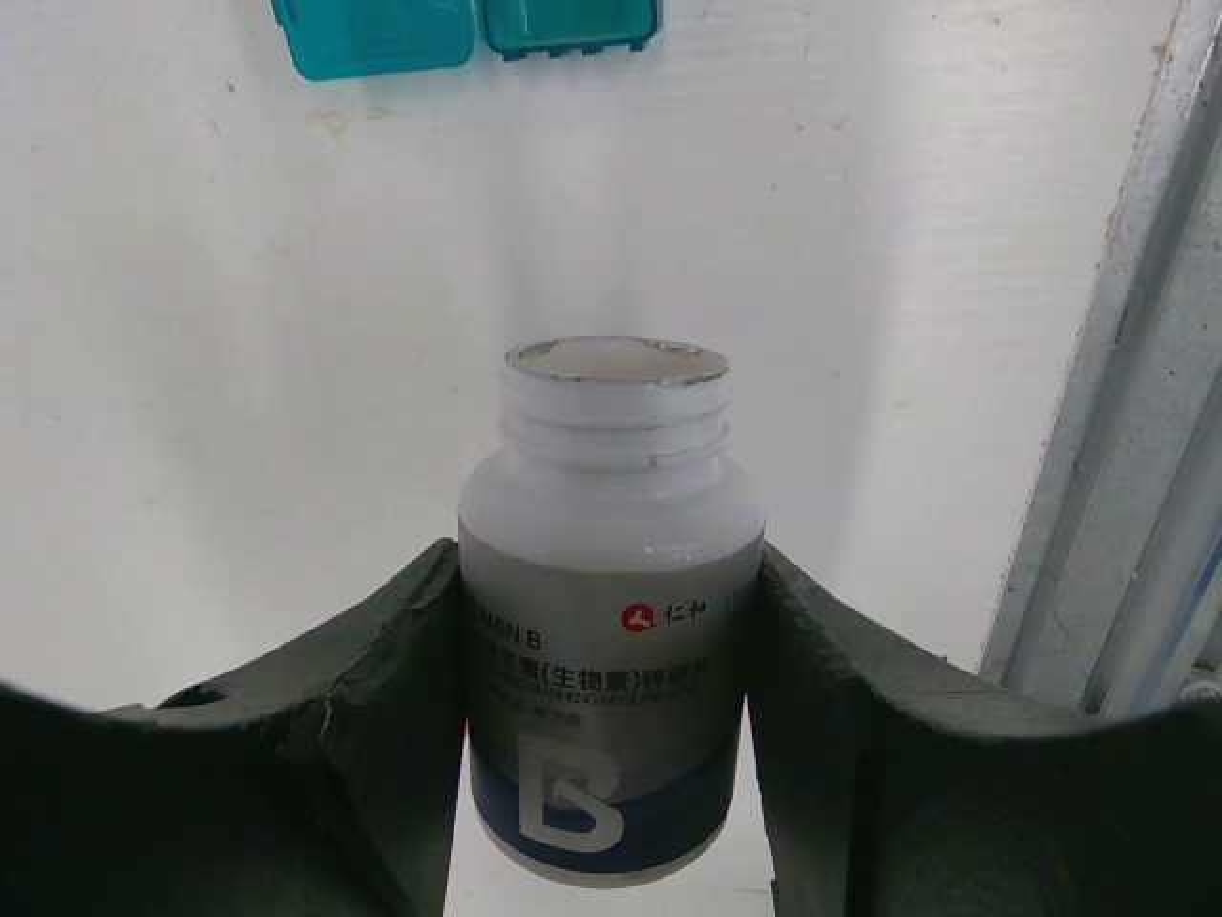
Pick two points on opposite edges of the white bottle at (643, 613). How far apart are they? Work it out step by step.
Physical span ≈ 4.4 cm
Opposite edges: (464, 613), (747, 613)
Span in the image = 747 - 464 = 283 px
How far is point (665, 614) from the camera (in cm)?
10.6
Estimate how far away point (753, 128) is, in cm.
18.5
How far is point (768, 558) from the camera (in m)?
0.129
